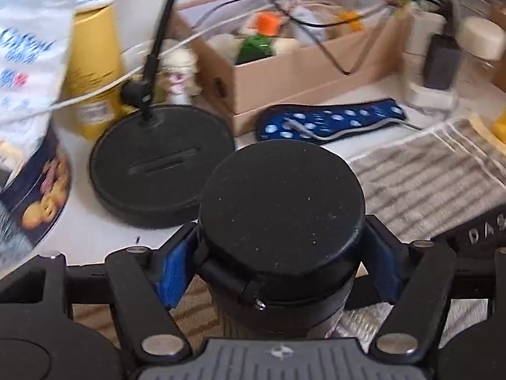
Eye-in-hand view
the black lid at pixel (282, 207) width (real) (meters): 0.049
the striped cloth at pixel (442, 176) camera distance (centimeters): 41.4
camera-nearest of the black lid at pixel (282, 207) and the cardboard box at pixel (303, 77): black lid
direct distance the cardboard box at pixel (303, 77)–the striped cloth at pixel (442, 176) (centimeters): 19.4
